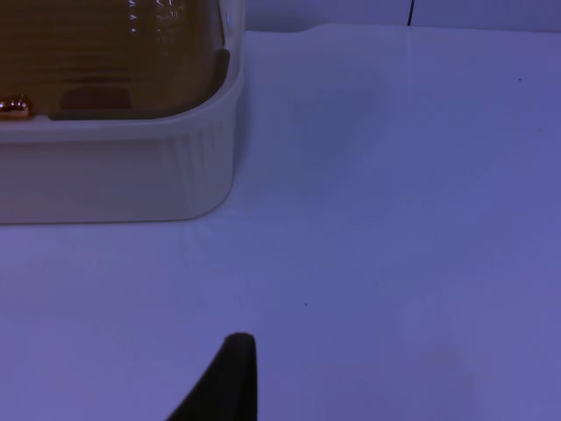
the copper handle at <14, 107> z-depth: 0.380 meters.
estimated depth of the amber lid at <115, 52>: 0.383 meters.
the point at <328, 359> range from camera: 0.412 meters.
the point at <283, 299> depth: 0.447 meters.
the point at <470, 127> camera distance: 0.593 meters.
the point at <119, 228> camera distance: 0.499 meters.
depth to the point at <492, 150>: 0.567 meters.
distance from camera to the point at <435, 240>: 0.488 meters.
